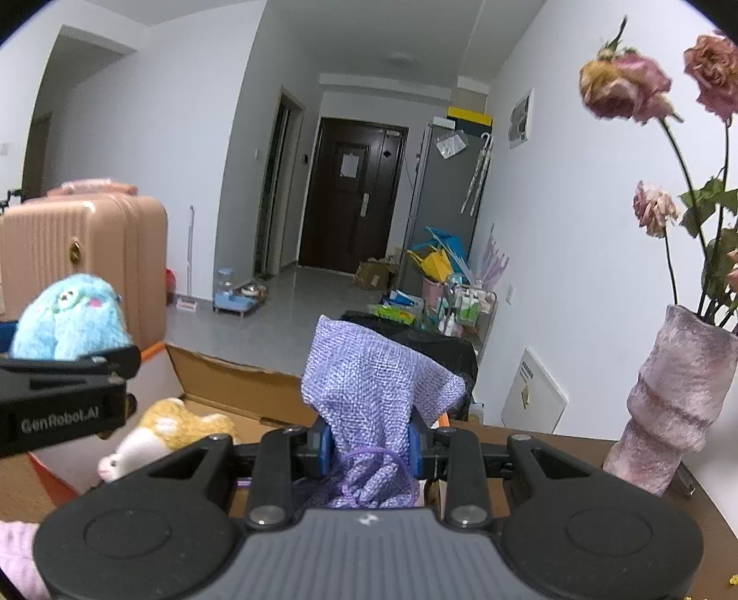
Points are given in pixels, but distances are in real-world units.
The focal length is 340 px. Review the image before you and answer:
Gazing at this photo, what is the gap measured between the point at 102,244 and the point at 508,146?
2.329 m

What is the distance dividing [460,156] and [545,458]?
287.1cm

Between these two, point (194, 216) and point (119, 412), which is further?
point (194, 216)

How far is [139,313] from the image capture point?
0.368 meters

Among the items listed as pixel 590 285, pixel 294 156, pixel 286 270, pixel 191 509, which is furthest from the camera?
pixel 286 270

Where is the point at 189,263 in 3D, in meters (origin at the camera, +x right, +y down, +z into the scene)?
(-1.478, -0.573, 2.515)

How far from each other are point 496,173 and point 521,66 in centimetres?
85.9

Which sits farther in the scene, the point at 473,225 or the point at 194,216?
the point at 473,225

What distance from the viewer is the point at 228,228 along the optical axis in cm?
261.3

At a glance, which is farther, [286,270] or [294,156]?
[286,270]

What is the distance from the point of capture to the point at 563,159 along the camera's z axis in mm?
1113

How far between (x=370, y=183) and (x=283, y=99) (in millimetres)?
1703

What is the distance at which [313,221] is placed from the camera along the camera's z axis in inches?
176.02

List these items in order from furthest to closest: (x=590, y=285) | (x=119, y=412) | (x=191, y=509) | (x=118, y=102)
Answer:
(x=118, y=102) > (x=590, y=285) > (x=119, y=412) > (x=191, y=509)

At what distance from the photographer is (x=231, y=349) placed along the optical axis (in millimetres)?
2170

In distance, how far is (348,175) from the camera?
4.214m

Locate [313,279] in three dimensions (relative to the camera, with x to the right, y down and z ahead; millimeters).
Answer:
(-685, -668, 4165)

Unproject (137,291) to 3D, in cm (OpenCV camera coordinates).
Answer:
(-29.1, -5.2, 35.8)

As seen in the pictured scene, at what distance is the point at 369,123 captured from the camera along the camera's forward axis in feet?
12.876

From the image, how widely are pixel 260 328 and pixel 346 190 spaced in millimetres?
2597

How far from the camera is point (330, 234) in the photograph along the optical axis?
452.1cm

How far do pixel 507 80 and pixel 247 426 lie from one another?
9.634ft

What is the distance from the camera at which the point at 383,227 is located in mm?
4436
